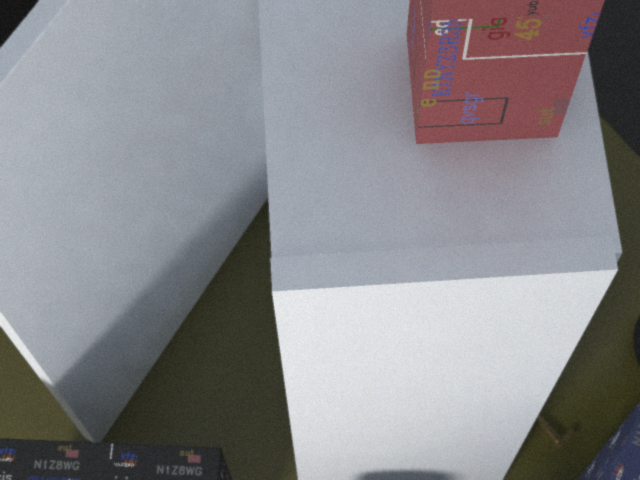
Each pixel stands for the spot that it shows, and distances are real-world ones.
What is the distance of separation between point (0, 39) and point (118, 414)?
15.40 inches

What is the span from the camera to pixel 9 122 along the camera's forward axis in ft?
2.14

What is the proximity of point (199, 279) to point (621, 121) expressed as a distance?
109.6 centimetres

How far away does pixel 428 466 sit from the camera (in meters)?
0.93

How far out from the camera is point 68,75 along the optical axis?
685 millimetres

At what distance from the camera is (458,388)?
747mm

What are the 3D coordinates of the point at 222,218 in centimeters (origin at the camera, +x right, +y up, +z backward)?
(-8.3, 1.8, -106.1)

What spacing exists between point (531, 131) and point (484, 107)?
0.04m

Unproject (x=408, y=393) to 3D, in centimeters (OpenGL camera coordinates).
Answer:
(5.3, -9.2, -75.0)

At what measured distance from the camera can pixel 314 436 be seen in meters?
0.83

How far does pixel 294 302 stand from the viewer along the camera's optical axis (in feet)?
1.95

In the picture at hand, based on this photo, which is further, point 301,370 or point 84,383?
point 84,383

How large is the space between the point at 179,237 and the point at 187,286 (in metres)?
0.09

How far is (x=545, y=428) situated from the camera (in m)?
1.06

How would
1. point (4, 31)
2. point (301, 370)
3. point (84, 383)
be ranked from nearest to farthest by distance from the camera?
point (301, 370) < point (84, 383) < point (4, 31)

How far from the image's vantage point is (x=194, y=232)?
3.322 feet

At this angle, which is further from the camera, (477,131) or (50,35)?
(50,35)

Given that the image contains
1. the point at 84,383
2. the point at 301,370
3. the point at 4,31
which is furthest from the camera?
the point at 4,31

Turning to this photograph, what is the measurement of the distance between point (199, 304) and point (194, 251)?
92 mm

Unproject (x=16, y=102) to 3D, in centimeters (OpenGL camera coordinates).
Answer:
(-15.8, 7.1, -64.8)

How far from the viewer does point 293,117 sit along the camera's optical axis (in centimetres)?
61.6

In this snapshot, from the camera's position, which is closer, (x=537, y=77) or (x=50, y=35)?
(x=537, y=77)

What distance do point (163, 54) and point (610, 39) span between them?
4.607 feet
